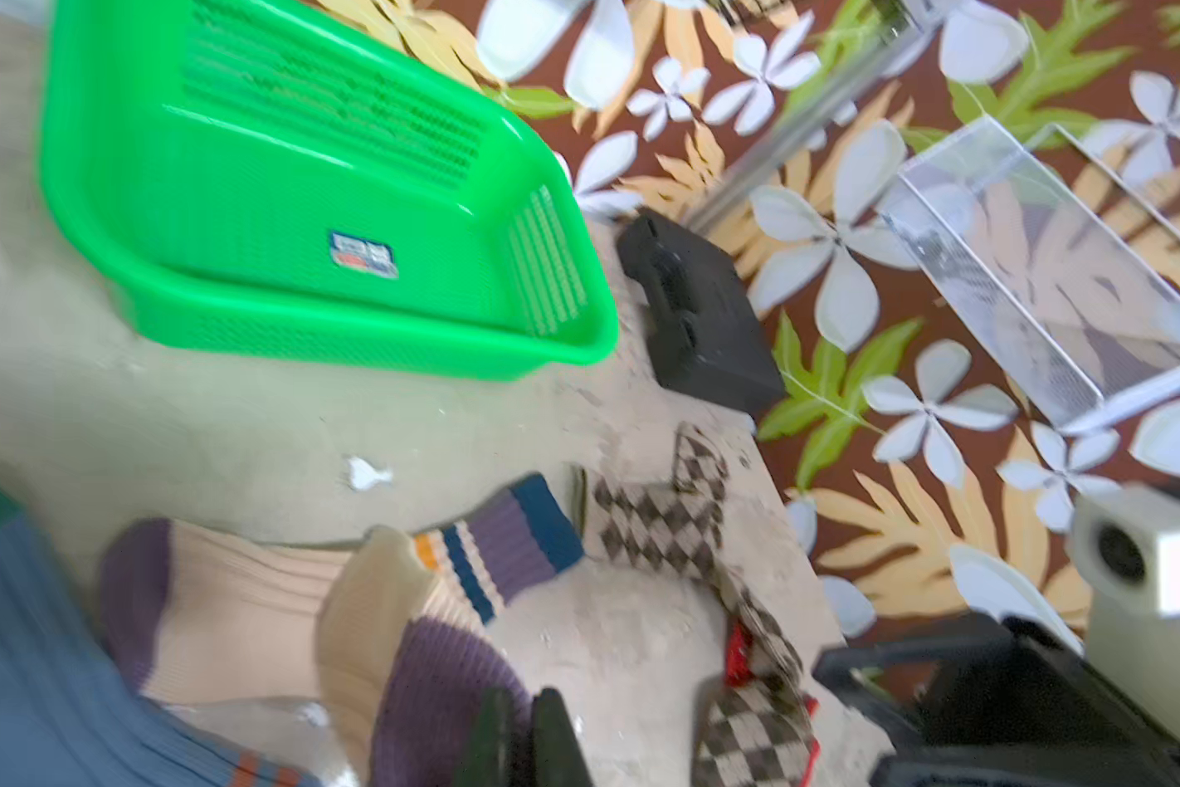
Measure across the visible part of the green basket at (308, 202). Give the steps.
True size ≈ 37.7 cm
Opposite edges: (43, 128), (568, 187)
Apparent size = √((568 - 43)² + (187 - 128)²) = 528 px
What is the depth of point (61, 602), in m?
0.252
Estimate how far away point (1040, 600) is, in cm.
56.6
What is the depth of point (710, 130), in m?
0.733
